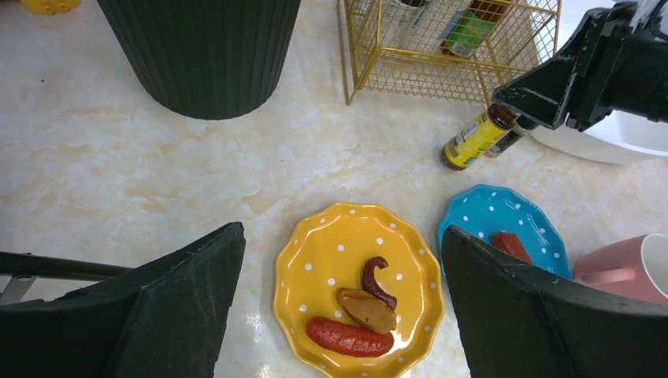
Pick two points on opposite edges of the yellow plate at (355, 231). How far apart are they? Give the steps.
Actual span ~ 19.0 cm
Opposite edges: (276, 290), (441, 290)
Span in pixels = 441 - 276 = 165 px
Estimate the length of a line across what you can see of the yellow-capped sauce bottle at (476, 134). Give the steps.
Actual span ~ 3.8 cm
Opposite edges: (468, 125), (488, 149)
Span in pixels = sqrt((488 - 468)**2 + (149 - 125)**2) = 31 px
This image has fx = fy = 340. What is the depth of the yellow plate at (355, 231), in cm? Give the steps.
Distance = focal length * actual span / span in pixels = 340 * 19.0 / 165 = 39.2 cm
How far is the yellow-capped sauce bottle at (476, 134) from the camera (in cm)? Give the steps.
Distance = focal length * actual span / span in pixels = 340 * 3.8 / 31 = 41.7 cm
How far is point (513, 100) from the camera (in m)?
0.35
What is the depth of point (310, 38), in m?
0.52
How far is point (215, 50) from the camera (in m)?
0.31
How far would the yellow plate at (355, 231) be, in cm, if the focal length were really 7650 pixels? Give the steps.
Distance = focal length * actual span / span in pixels = 7650 * 19.0 / 165 = 880.9 cm
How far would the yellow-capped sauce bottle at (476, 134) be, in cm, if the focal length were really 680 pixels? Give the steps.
Distance = focal length * actual span / span in pixels = 680 * 3.8 / 31 = 83.4 cm
